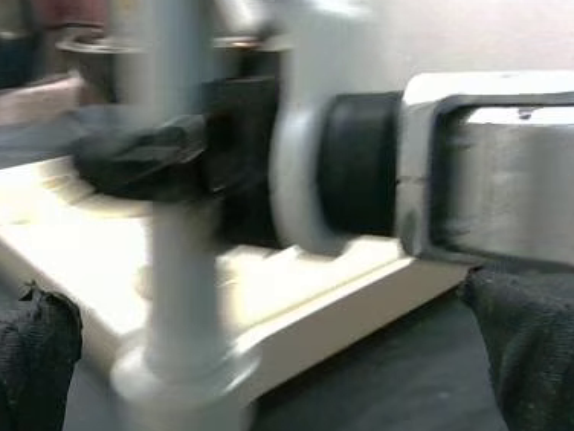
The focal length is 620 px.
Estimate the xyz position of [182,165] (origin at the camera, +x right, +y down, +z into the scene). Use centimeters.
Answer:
(-3.2, -1.5, 19.0)

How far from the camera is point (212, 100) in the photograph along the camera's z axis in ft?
0.637

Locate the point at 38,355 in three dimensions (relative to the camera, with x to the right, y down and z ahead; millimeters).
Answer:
(-34, 19, 82)

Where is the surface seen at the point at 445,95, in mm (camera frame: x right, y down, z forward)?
(42, -32, 172)

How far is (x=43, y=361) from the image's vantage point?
84 mm

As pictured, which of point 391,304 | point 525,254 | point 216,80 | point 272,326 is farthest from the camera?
point 391,304

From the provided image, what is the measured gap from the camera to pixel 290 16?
184 millimetres

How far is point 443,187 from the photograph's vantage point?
177mm

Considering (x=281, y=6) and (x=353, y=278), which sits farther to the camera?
(x=353, y=278)

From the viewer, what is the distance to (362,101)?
0.188 m

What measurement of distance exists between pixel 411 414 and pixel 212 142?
0.527 feet

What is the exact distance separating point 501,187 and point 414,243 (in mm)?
28

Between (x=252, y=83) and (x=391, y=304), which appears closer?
(x=252, y=83)

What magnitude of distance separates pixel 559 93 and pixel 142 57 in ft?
0.395

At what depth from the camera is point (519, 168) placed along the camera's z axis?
0.544ft

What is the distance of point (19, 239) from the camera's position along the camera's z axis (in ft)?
1.232

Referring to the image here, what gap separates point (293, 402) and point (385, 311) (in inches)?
3.21

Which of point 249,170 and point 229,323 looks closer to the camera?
point 249,170

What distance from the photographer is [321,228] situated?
0.194 m

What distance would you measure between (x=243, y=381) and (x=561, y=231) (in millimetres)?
133

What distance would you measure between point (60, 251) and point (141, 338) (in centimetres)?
16.6

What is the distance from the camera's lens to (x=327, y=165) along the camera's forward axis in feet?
0.610

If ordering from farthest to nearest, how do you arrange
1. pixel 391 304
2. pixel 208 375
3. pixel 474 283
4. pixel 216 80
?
pixel 391 304 → pixel 208 375 → pixel 216 80 → pixel 474 283
